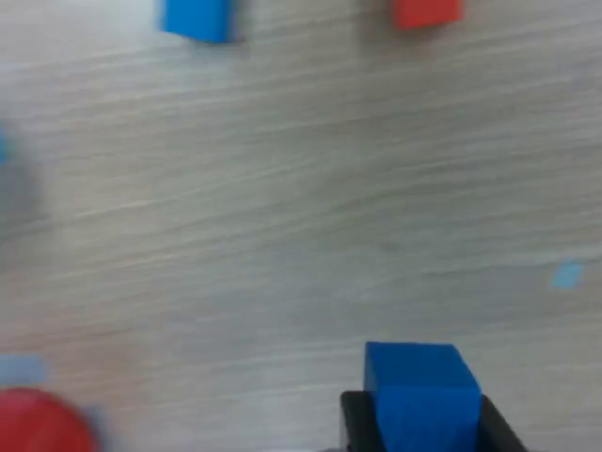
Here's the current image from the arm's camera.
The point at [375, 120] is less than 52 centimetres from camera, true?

yes

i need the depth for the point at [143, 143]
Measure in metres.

approx. 0.280 metres

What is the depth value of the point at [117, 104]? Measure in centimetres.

approx. 27.4 centimetres

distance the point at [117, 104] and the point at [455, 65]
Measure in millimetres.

approx. 157 millimetres

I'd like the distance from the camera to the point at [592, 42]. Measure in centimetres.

approx. 25.1 centimetres

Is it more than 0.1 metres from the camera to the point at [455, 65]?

yes

